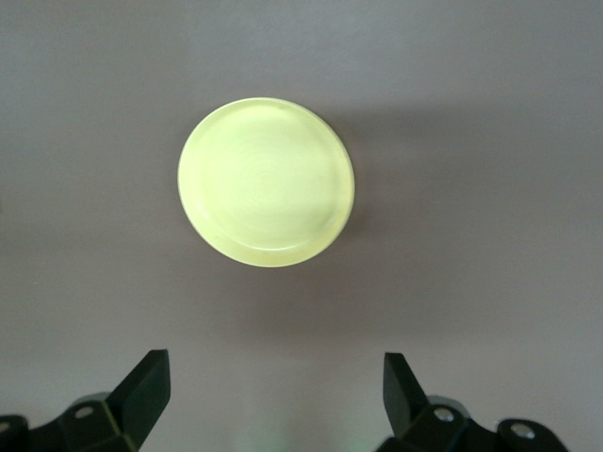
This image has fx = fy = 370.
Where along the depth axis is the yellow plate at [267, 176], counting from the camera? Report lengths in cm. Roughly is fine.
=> about 40 cm
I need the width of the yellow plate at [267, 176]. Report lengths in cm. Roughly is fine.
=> about 19 cm
